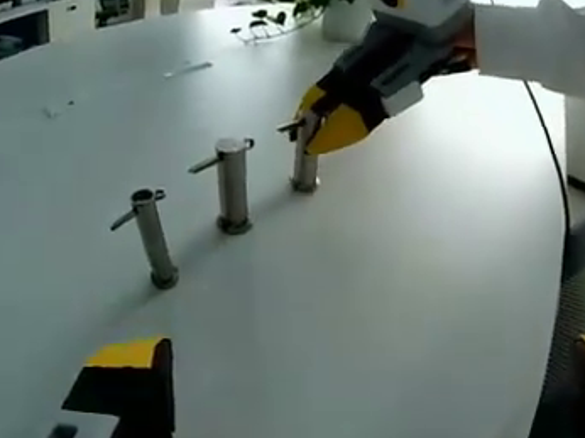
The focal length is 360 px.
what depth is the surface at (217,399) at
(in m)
0.163 meters
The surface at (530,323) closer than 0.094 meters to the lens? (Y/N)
N
